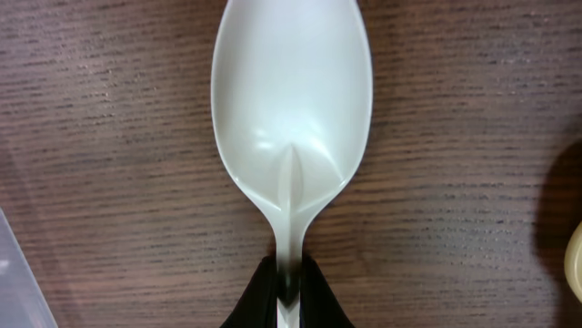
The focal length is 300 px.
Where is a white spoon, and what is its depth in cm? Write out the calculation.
Location: (292, 87)
Opposite edges: (217, 143), (365, 143)
Size in pixels = 365 - 217 = 148 px
Actual size ≈ 4.0 cm
Distance from the camera = focal length * actual size / size in pixels = 300 * 4.0 / 148 = 8.1 cm
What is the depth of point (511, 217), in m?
0.09
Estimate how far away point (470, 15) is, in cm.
7.0
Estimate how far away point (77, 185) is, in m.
0.09
